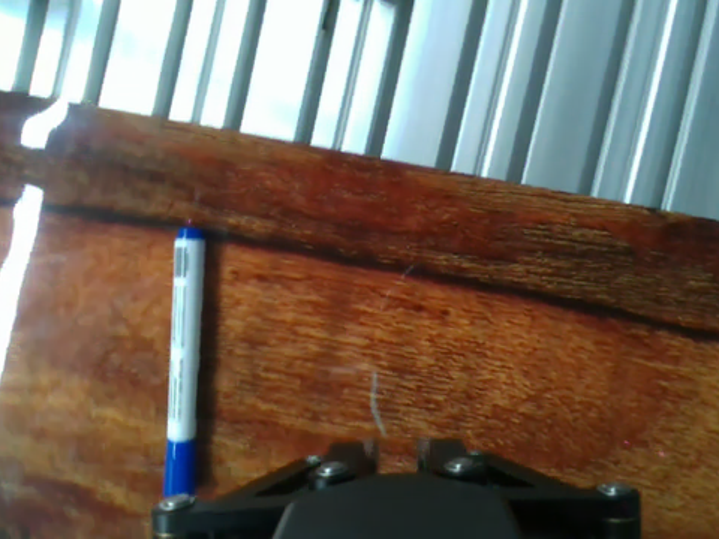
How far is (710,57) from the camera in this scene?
35.8cm

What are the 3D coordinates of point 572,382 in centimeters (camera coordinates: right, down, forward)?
(11.8, 6.3, 36.7)

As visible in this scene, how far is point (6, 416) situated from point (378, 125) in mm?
264

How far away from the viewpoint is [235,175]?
1.251 feet

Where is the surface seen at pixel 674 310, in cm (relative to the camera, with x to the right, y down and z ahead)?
(17.3, 2.3, 36.1)

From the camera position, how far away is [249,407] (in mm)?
384

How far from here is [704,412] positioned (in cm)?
36.0

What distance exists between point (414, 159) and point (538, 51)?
3.57 inches

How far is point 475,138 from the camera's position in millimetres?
371

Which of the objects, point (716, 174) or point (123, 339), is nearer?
point (716, 174)

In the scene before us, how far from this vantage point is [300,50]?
37.9cm

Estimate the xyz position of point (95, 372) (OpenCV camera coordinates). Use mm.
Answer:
(-147, 57, 391)

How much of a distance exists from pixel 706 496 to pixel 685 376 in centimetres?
6.7

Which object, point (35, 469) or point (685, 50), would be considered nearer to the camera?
point (685, 50)

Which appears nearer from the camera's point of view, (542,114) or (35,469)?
(542,114)

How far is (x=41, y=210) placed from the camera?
1.284 ft

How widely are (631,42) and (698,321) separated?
0.157 meters

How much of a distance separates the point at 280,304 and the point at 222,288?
34 mm

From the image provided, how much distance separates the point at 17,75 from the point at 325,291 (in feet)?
0.685

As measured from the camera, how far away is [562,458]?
369mm

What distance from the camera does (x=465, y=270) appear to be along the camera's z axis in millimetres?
372
